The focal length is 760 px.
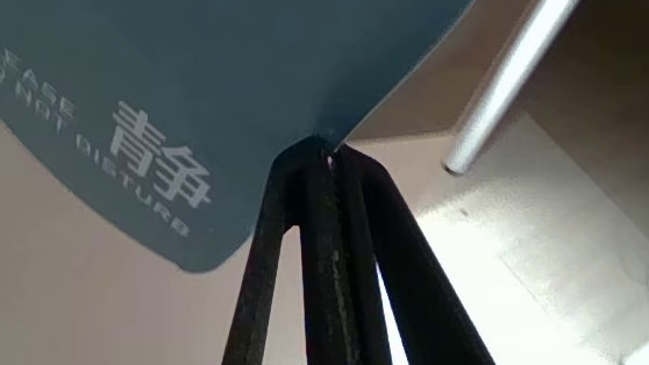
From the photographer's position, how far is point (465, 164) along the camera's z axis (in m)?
1.48

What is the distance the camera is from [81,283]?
31.3 cm

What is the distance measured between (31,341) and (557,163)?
4.589 feet

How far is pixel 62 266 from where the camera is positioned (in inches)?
11.71

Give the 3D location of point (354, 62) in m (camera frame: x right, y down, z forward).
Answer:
(0.005, -0.021, 0.134)

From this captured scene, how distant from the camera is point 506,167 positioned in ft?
5.07

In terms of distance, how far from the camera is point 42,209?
0.860ft

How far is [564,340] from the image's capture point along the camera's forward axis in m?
1.34

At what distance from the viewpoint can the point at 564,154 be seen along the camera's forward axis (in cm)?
161.4

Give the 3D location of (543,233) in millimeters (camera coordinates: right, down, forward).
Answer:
(409, 98, 1472)

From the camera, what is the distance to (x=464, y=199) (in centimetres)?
146.7

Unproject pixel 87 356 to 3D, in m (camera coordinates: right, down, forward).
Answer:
(-0.119, 0.088, 0.372)

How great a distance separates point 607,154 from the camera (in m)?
1.65
